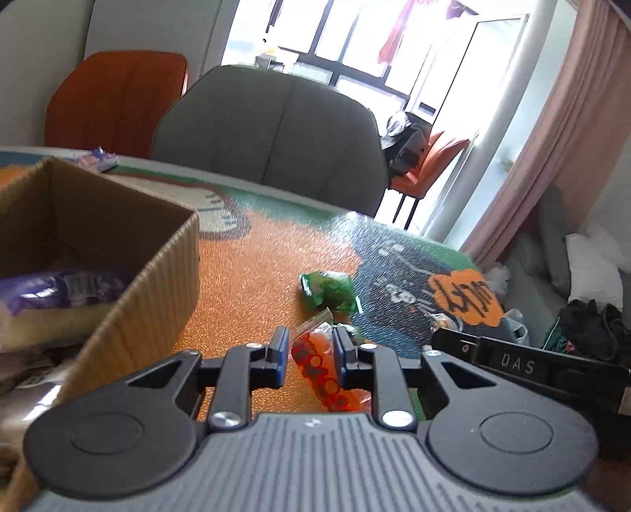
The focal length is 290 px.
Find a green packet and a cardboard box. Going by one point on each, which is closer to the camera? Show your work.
Green packet: pixel (331, 290), depth ≈ 25.5 cm
Cardboard box: pixel (64, 212), depth ≈ 16.8 cm
Compare the depths: 16.8 < 25.5
Closer: cardboard box
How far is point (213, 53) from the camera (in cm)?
62.6
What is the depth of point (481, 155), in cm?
145.0
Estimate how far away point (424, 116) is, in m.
2.571
